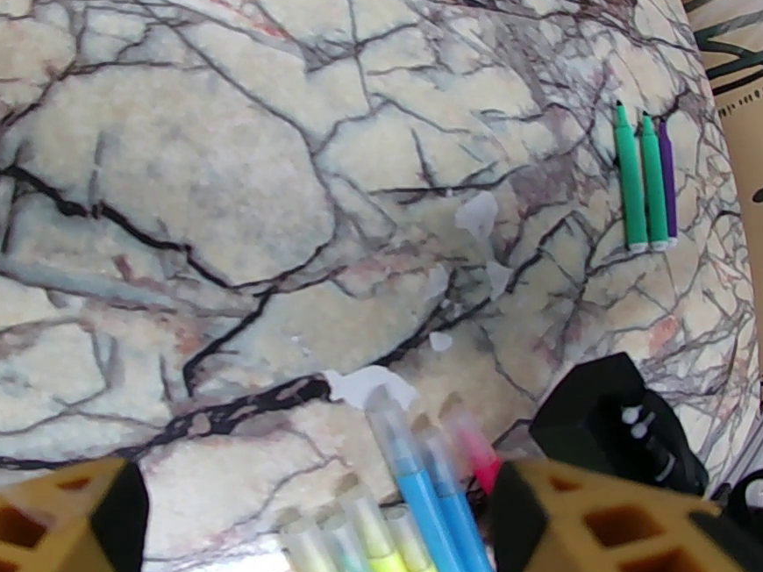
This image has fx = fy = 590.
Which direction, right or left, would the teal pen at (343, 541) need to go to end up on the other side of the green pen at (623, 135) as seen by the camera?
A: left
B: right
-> B
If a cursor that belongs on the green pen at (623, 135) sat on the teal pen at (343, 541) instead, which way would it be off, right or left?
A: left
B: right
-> A
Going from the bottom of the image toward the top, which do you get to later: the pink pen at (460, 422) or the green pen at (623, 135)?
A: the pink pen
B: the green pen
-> B
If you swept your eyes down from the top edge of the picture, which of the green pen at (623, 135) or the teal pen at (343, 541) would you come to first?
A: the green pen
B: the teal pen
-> A
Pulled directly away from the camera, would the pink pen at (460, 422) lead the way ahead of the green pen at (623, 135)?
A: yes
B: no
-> B
